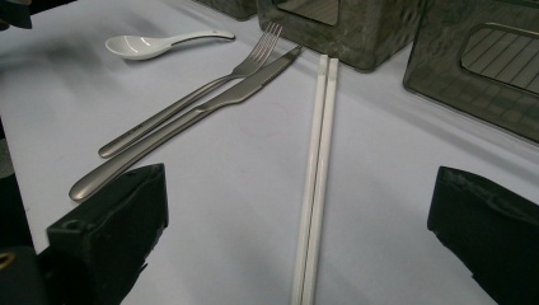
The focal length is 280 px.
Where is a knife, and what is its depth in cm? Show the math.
Location: (249, 85)
Opposite edges: (70, 195), (299, 53)
Apparent size = √((299 − 70)² + (195 − 53)²) = 269 px
Real size ≈ 22.0 cm
Distance = focal length × real size ÷ apparent size = 280 × 22.0 ÷ 269 = 22.9 cm
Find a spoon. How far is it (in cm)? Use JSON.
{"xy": [137, 47], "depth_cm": 30.0}
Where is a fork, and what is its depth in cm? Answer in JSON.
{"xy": [252, 64], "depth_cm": 26.3}
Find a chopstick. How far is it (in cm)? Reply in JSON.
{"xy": [305, 270], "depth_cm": 13.6}
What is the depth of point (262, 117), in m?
0.215
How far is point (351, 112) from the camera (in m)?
0.208
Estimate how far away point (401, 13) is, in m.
0.218
